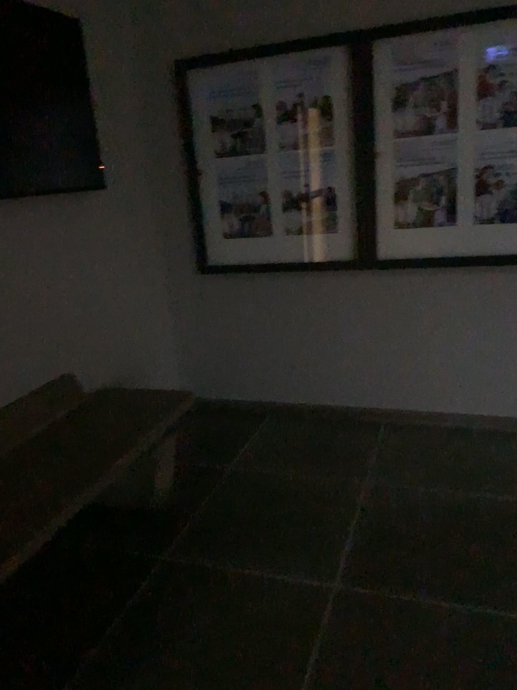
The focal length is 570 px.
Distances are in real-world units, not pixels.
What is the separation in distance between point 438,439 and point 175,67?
7.95 ft

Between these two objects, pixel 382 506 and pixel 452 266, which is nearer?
pixel 382 506

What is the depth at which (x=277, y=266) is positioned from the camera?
124 inches

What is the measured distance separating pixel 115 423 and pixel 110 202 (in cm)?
127

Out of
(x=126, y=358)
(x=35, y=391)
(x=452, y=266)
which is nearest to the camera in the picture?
(x=35, y=391)

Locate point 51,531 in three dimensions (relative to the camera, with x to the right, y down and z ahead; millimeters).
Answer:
(-629, 590, 1743)

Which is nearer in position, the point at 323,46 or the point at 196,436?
the point at 323,46

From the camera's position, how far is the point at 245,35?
2.94 meters

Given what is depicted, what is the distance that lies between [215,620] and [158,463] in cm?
112

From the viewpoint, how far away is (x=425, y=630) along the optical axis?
1.77m

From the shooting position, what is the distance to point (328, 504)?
98.0 inches

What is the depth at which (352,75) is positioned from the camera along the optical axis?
9.04 ft

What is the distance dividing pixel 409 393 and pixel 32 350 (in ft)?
6.40

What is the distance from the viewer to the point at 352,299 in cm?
309

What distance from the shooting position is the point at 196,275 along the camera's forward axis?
339cm

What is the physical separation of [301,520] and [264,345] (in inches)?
48.3

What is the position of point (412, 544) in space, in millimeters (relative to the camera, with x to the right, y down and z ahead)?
(589, 787, 2174)

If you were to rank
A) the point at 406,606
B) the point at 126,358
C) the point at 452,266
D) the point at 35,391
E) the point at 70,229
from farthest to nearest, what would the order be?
the point at 126,358 > the point at 452,266 > the point at 70,229 > the point at 35,391 > the point at 406,606

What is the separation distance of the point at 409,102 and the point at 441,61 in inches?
8.4

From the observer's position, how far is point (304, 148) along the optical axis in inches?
116

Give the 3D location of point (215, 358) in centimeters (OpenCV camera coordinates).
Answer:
(-26, 13, 350)

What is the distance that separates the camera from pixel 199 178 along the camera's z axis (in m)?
3.18

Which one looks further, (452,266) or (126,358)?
(126,358)
